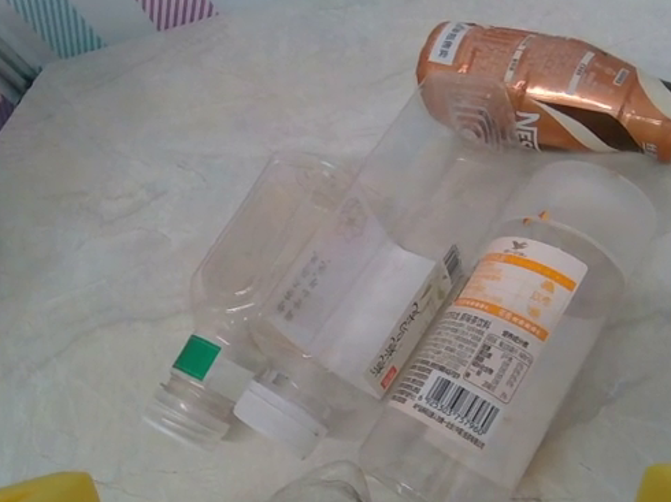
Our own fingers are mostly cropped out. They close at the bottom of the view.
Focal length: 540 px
The planar move that aligns the end effector with the brown bottle is 103 mm to the right and 43 mm up.
From the fingertips, the distance to the green tag comes to 190 mm.
The remaining forward travel before the fingers are even with the brown bottle is 200 mm.
